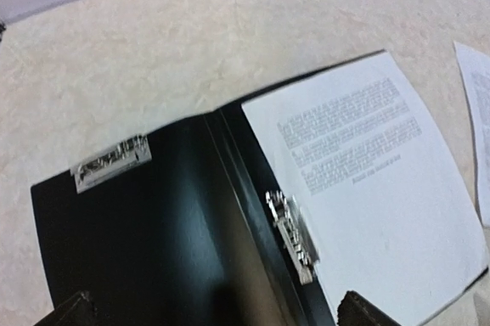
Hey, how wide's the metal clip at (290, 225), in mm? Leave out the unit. 27
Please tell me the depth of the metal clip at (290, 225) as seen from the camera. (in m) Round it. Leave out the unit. 0.28
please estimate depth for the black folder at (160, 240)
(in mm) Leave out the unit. 284
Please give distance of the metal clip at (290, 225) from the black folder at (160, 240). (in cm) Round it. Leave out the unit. 13
